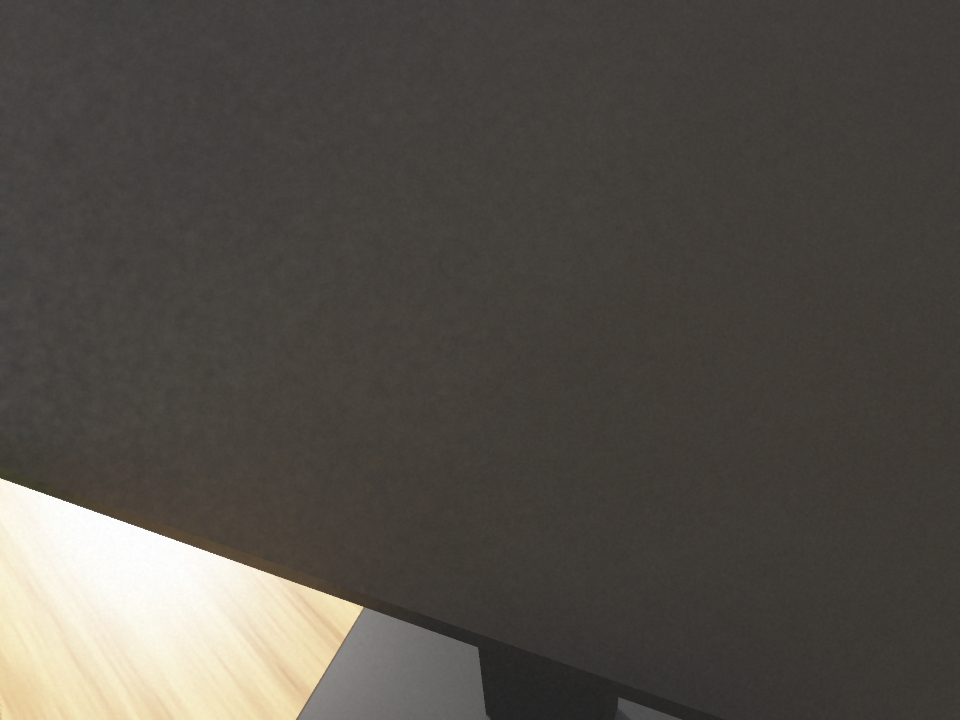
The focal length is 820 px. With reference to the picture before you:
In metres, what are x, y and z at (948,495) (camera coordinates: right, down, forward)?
(0.108, 0.031, 0.190)

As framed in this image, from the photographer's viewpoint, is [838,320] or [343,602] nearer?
[838,320]

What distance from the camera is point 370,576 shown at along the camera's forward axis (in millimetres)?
322

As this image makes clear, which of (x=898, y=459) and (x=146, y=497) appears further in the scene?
(x=146, y=497)

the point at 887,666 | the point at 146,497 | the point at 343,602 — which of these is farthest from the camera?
the point at 343,602

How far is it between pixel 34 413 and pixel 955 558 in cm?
34.2

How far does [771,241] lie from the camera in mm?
169

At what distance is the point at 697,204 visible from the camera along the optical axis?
0.170 m

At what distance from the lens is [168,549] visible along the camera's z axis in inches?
18.79

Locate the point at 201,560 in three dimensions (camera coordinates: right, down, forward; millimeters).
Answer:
(-159, 114, 470)

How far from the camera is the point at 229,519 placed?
13.36 inches

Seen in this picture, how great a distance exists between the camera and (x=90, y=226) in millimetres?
256

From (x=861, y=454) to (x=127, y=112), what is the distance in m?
0.205

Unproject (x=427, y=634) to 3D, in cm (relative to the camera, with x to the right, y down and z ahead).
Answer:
(-2.6, 13.7, 41.2)

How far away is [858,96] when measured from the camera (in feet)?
0.477

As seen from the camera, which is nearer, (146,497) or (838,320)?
(838,320)

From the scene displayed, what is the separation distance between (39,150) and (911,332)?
23.8cm

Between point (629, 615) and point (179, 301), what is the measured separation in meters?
0.177

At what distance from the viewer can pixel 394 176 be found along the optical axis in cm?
19.7

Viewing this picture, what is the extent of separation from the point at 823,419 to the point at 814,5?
93 millimetres

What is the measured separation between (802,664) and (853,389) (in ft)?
0.358

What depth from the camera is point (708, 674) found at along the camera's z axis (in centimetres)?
27.1

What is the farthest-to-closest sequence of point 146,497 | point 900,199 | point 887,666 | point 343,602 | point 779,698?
point 343,602
point 146,497
point 779,698
point 887,666
point 900,199
